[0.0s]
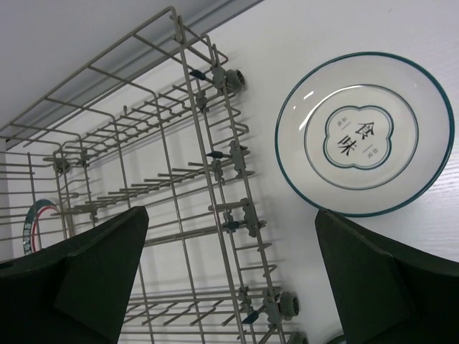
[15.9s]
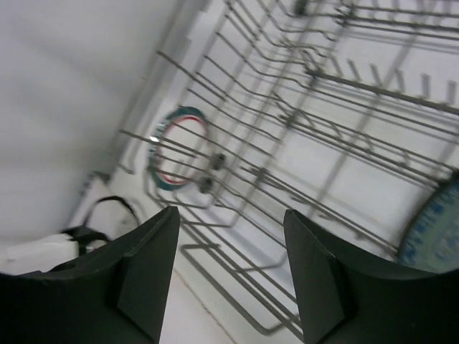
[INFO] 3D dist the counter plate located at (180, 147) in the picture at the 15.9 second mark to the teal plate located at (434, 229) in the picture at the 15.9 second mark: 49.5 cm
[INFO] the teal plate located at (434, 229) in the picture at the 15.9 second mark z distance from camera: 31.1 cm
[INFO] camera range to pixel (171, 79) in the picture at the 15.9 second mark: 73.2 cm
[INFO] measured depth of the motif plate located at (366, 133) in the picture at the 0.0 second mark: 35.1 cm
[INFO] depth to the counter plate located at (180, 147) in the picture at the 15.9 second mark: 64.3 cm
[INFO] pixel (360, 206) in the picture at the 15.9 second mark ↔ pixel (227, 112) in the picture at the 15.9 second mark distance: 32.7 cm
